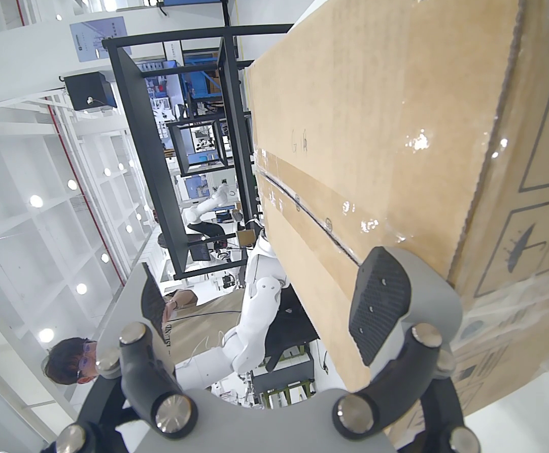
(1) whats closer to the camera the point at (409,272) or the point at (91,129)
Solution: the point at (409,272)
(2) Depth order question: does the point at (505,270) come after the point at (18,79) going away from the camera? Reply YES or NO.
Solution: NO
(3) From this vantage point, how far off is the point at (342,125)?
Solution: about 0.11 m
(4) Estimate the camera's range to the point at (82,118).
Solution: about 3.87 m
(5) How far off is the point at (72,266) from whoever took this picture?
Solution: about 3.48 m
